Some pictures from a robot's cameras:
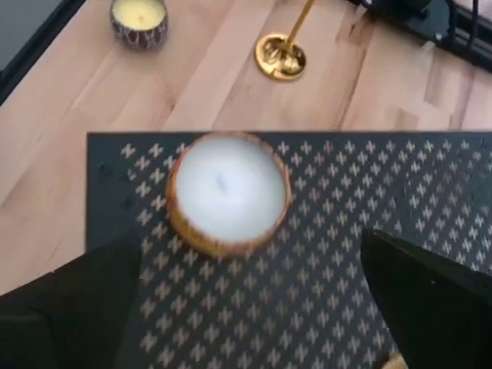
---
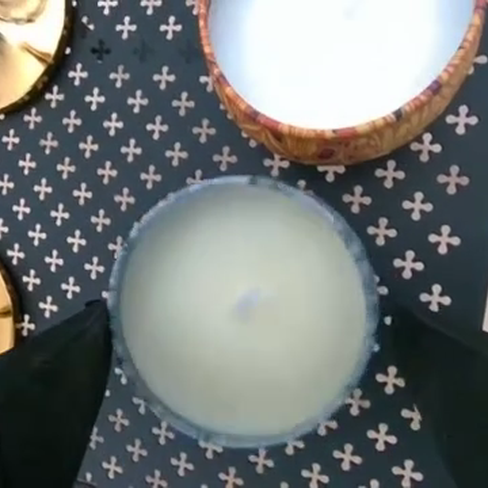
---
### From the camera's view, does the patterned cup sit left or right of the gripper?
Right

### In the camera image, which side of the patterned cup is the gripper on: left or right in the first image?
Right

